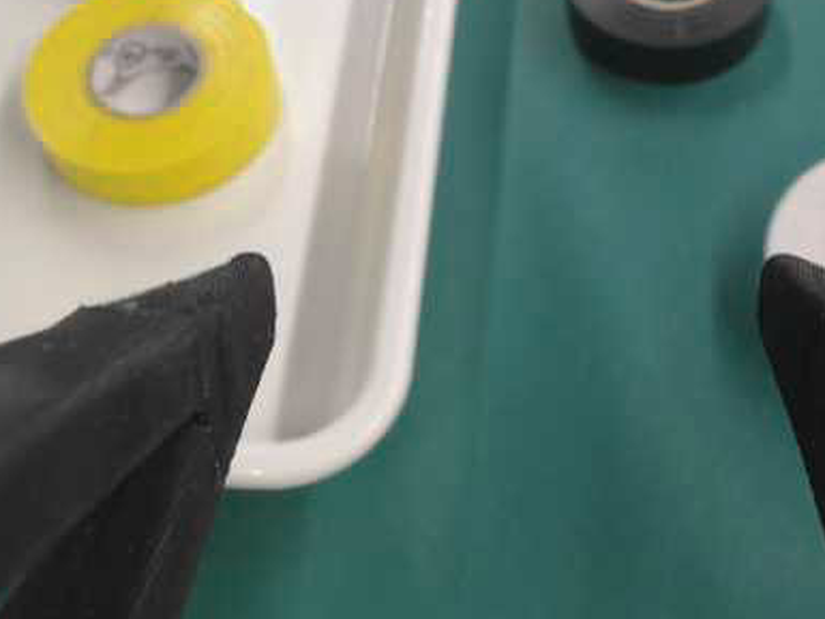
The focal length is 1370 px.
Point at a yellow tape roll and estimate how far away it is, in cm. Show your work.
Location: (148, 88)
Edges: (44, 146), (264, 36)
Apparent size = √((264 − 44)² + (146 − 36)²) = 246 px
Real size ≈ 7.4 cm
Distance = focal length × real size / apparent size = 1370 × 7.4 / 246 = 41.2 cm
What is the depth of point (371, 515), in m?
0.361
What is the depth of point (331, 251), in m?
0.405
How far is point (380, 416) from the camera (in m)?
0.331
